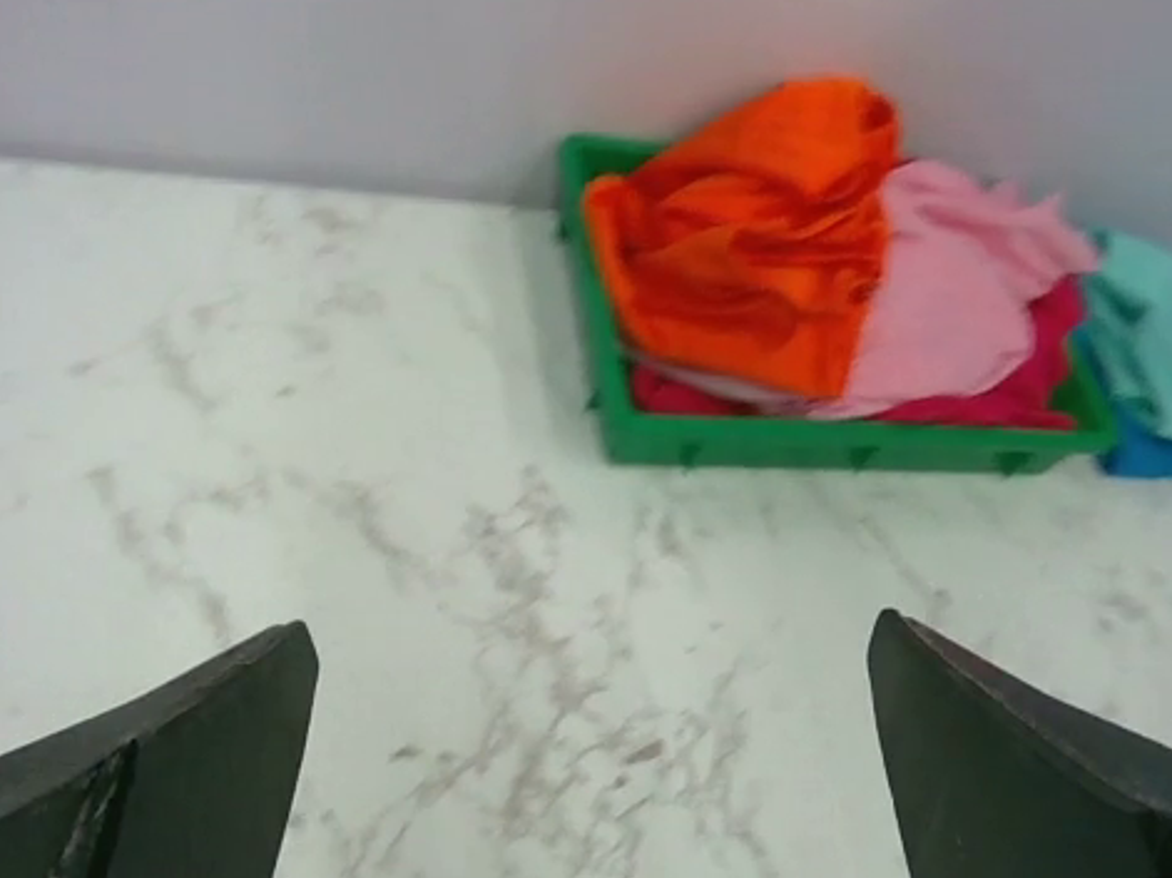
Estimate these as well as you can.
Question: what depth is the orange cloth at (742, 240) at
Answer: 0.576 metres

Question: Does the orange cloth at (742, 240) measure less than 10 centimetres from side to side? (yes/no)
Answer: No

